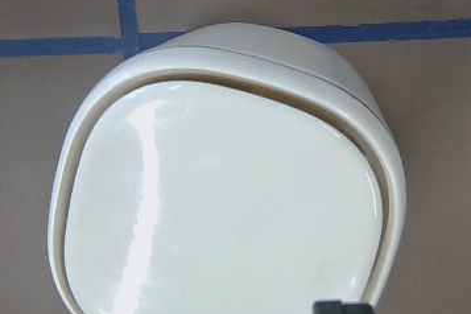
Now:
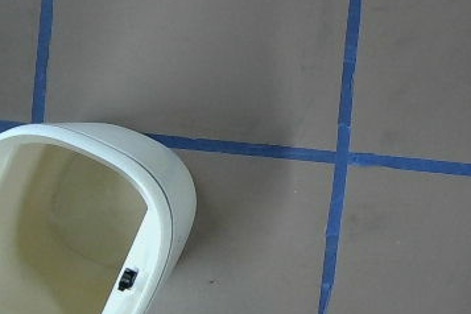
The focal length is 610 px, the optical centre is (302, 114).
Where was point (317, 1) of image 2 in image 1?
out of view
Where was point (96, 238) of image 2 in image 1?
hidden
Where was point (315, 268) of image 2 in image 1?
out of view
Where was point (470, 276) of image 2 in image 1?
out of view
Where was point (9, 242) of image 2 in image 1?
hidden
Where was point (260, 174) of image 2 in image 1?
[453, 63]
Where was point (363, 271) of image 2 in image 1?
out of view
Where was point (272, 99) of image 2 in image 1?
out of view
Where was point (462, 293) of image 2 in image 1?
out of view
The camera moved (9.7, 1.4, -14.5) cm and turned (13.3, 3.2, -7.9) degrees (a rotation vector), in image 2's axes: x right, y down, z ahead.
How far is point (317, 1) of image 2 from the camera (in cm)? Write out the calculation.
In image 1: out of view, so can't triangulate
Depth: about 48.0 cm
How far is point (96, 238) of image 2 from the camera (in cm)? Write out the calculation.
In image 1: hidden, so can't triangulate
Depth: about 48.7 cm
